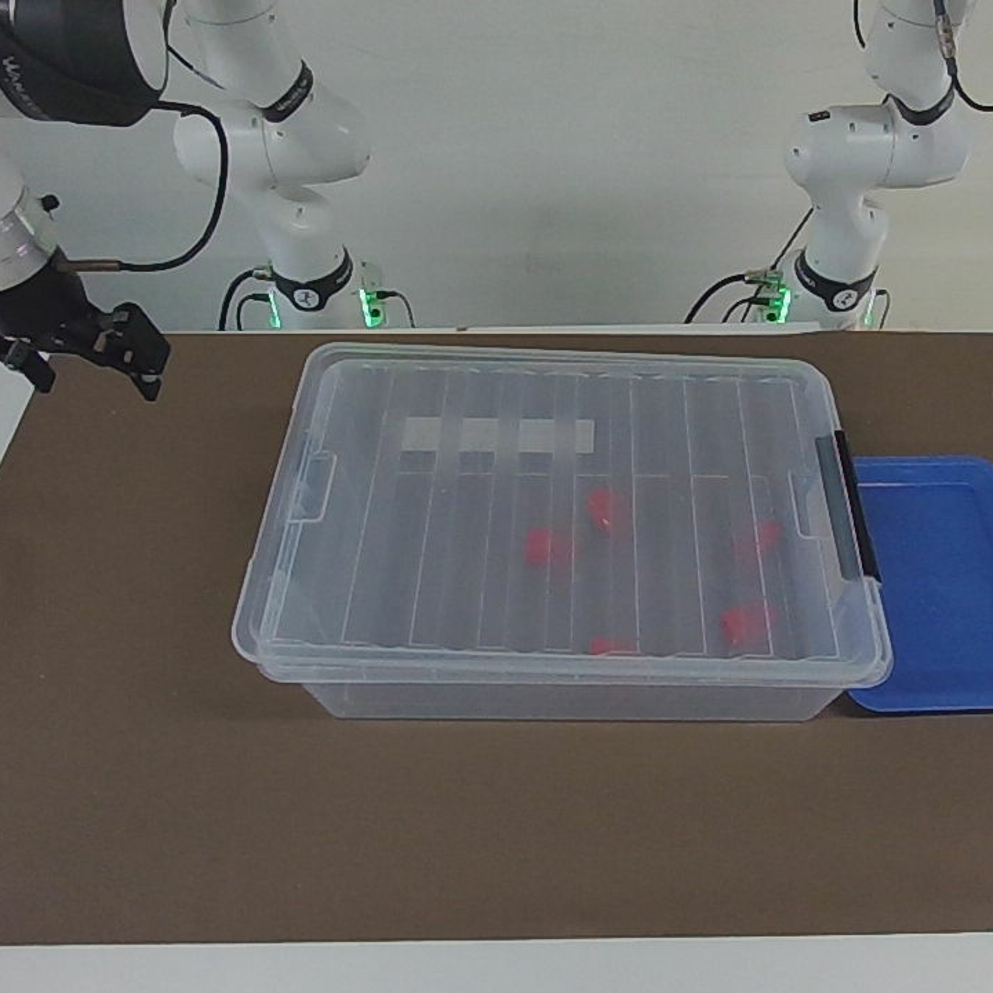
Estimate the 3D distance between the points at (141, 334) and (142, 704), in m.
0.445
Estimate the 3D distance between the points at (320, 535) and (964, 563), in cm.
74.7
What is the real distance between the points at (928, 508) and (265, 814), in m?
0.845
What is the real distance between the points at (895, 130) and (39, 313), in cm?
101.1
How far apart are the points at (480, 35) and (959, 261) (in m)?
1.171
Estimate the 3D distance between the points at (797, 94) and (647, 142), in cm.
29.7
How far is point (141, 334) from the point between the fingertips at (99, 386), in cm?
10.2
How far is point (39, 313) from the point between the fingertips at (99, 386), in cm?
13.9
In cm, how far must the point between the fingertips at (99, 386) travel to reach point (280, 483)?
18.5
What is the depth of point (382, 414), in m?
0.919
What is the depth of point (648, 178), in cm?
175.6
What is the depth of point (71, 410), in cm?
114.4
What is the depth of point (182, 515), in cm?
105.0
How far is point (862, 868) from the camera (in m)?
0.826
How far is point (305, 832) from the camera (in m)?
0.837
